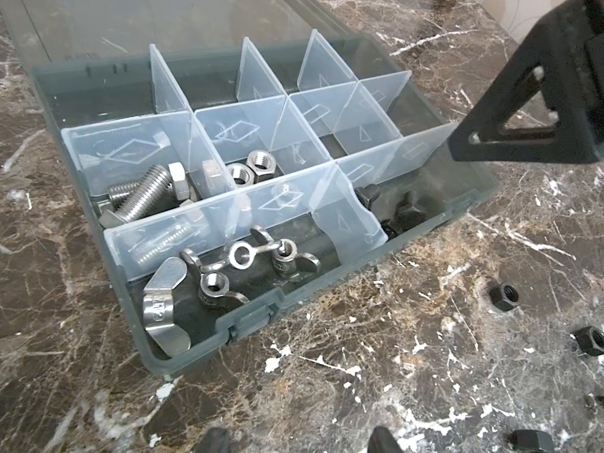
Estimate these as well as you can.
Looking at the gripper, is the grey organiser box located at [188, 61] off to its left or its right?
My answer: left.
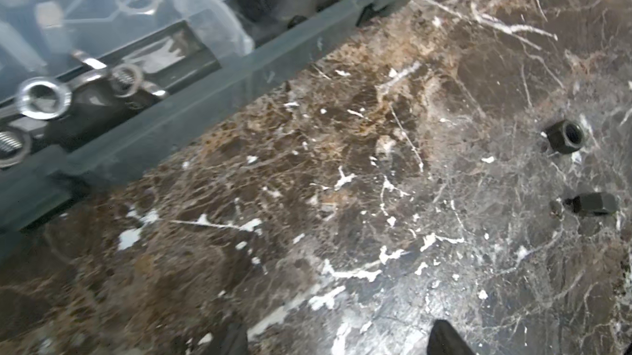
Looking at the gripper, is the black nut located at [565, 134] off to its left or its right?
My answer: right.
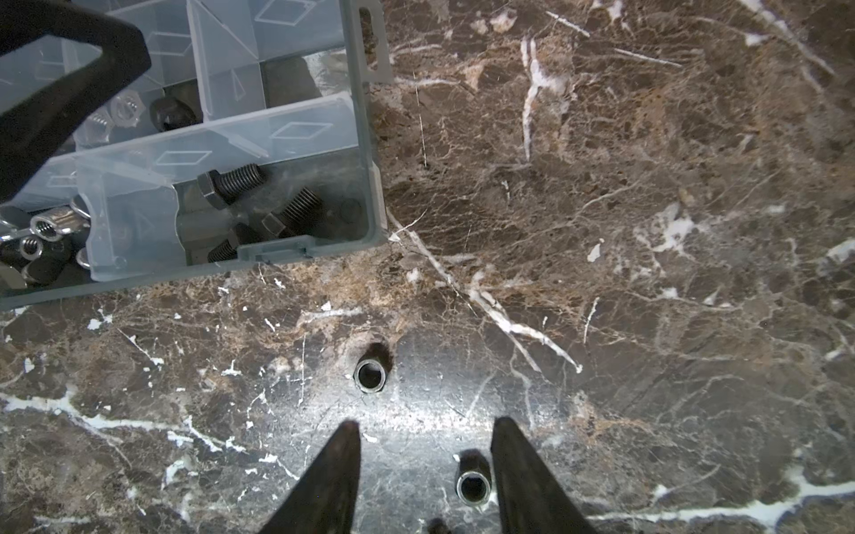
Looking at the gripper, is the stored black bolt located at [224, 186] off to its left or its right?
My answer: left.
